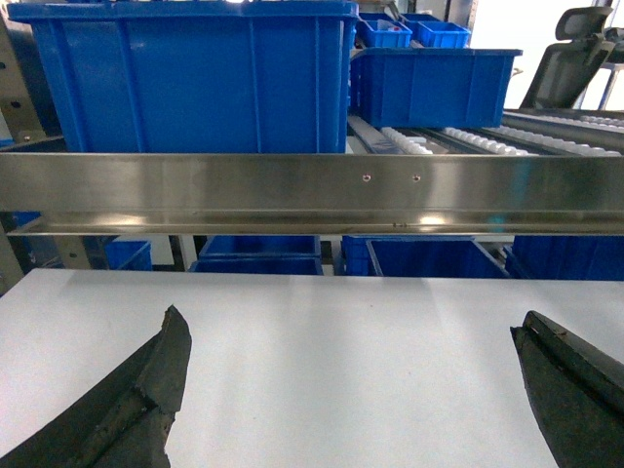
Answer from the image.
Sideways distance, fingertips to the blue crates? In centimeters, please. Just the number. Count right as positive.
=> -14.2
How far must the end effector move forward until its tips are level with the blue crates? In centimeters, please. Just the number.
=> 38.2
